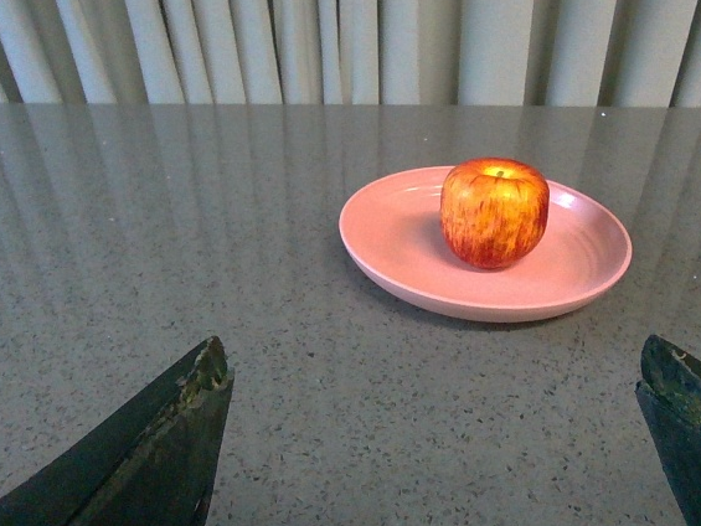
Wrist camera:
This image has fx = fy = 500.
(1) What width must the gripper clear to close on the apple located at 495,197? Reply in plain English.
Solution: 6.6cm, roughly.
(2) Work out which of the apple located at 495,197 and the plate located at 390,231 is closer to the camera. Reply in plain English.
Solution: That's the apple.
